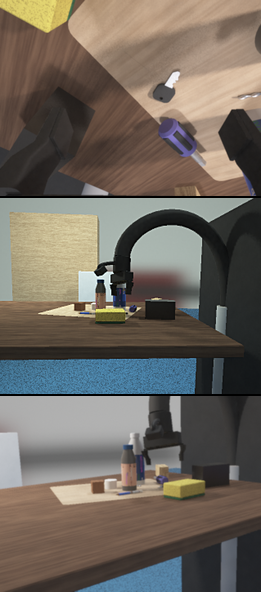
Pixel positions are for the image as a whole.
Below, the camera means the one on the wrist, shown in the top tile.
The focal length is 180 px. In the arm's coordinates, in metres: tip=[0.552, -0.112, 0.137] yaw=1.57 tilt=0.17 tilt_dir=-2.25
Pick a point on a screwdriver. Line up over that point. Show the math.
Screwdriver: at (180, 139)
Spot straight below the gripper: (152, 63)
Error right in the picture ≈ 0.036 m
Error up in the picture ≈ -0.075 m
Picture right, in the arm's axes = (cos(yaw), sin(yaw)) = (cos(1.57), sin(1.57)) = (0.001, 1.000)
Picture up, in the arm's axes = (-sin(yaw), cos(yaw)) = (-1.000, 0.001)
Move = error right * picture right + error up * picture up = 0.036 * (0.001, 1.000) + (-0.075) * (-1.000, 0.001) = (0.075, 0.036) m
New position = tip + move = (0.552, -0.112) + (0.075, 0.036) = (0.627, -0.076) m
Distance to move = sqrt(0.075^2 + 0.036^2) = 0.083 m
Lined up before the move (within 0.02 m)? 0.083 >= 0.02, so no
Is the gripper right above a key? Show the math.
Key: at (166, 88)
Spot straight below the gripper: (152, 63)
Error right in the picture ≈ 0.016 m
Error up in the picture ≈ -0.025 m
Picture right, in the arm's axes = (cos(yaw), sin(yaw)) = (cos(1.57), sin(1.57)) = (0.001, 1.000)
Picture up, in the arm's axes = (-sin(yaw), cos(yaw)) = (-1.000, 0.001)
Move = error right * picture right + error up * picture up = 0.016 * (0.001, 1.000) + (-0.025) * (-1.000, 0.001) = (0.025, 0.016) m
New position = tip + move = (0.552, -0.112) + (0.025, 0.016) = (0.577, -0.096) m
Distance to move = sqrt(0.025^2 + 0.016^2) = 0.030 m
Lined up (within 0.02 m)? 0.030 >= 0.02, so no
